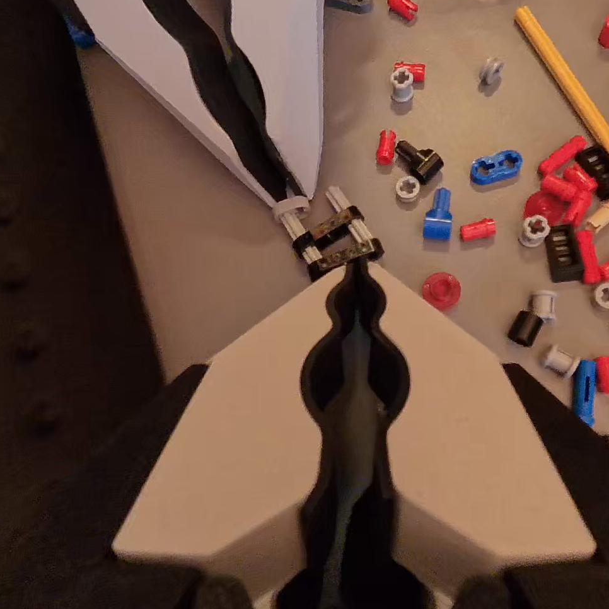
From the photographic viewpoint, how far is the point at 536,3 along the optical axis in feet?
0.538

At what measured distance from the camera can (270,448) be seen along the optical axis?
0.078 metres

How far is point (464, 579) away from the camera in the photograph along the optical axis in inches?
2.55

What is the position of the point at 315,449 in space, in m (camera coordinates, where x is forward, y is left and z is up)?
(0.077, -0.002, -0.022)

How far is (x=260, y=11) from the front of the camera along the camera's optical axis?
125mm

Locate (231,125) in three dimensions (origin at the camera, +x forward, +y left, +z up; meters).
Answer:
(0.144, 0.019, 0.049)

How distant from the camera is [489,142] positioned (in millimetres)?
156

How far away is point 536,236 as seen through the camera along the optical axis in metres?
0.138

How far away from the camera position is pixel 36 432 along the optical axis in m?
0.146

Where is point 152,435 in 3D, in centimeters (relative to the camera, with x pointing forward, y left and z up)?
(8.2, 2.3, -2.1)

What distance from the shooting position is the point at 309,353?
0.098 meters

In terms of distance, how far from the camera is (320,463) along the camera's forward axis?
0.075m
